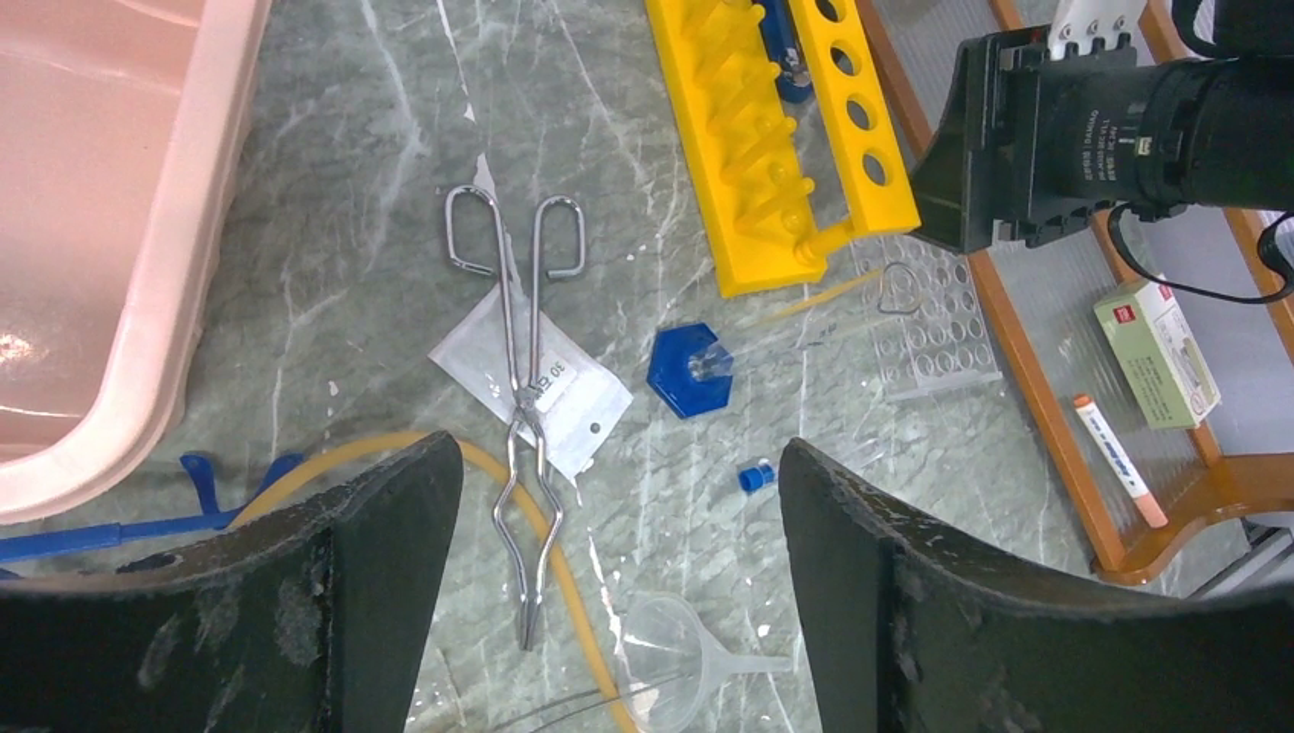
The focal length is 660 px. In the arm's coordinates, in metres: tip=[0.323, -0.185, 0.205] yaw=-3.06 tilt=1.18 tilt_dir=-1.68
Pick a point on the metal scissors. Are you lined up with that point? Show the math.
Metal scissors: at (527, 390)
Where the gripper would land if lowered straight down: (468, 494)
Offset right in the image: about 0.024 m
Offset up in the image: about 0.054 m
Image right, in the arm's axes = (cos(yaw), sin(yaw)) = (cos(-3.06), sin(-3.06)) = (-0.997, -0.082)
Image up, in the arm's axes = (-sin(yaw), cos(yaw)) = (0.082, -0.997)
Move = offset right * image right + offset up * image up = 0.024 * (-0.997, -0.082) + 0.054 * (0.082, -0.997) = (-0.019, -0.056) m
Target = tip + move = (0.323, -0.185) + (-0.019, -0.056) = (0.304, -0.241) m
Distance to move = sqrt((-0.019)^2 + (-0.056)^2) = 0.059 m
Lined up (within 0.02 m)? 0.059 >= 0.02, so no
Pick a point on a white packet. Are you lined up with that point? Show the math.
White packet: at (586, 397)
Where the gripper would land if lowered straight down: (468, 494)
Offset right in the image: about 0.058 m
Offset up in the image: about 0.053 m
Image right, in the arm's axes = (cos(yaw), sin(yaw)) = (cos(-3.06), sin(-3.06)) = (-0.997, -0.082)
Image up, in the arm's axes = (-sin(yaw), cos(yaw)) = (0.082, -0.997)
Move = offset right * image right + offset up * image up = 0.058 * (-0.997, -0.082) + 0.053 * (0.082, -0.997) = (-0.053, -0.058) m
Target = tip + move = (0.323, -0.185) + (-0.053, -0.058) = (0.270, -0.243) m
Distance to move = sqrt((-0.053)^2 + (-0.058)^2) = 0.079 m
Lined up (within 0.02 m)? 0.079 >= 0.02, so no
